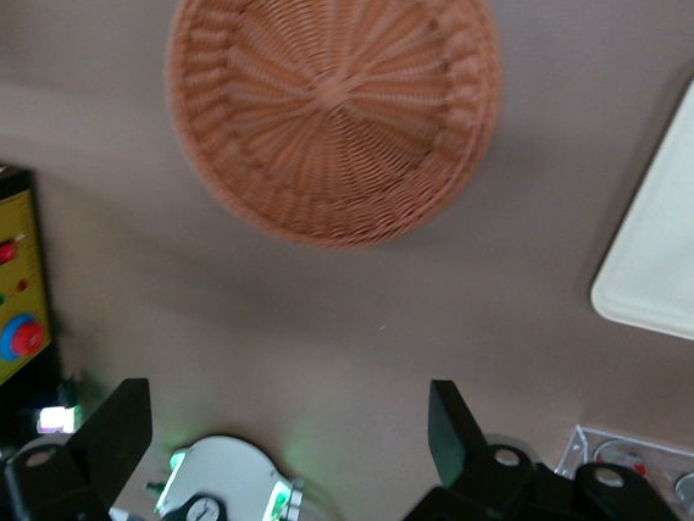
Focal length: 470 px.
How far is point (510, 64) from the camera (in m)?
0.43
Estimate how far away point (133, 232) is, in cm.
58.1
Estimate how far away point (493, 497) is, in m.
0.09
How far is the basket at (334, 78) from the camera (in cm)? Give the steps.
Actual size ≈ 29.1 cm
Edge pixels: (170, 91), (499, 91)
Size in the image = 499 - 170 = 329 px
Depth = focal length × actual size / size in the image = 470 × 29.1 / 329 = 41.6 cm
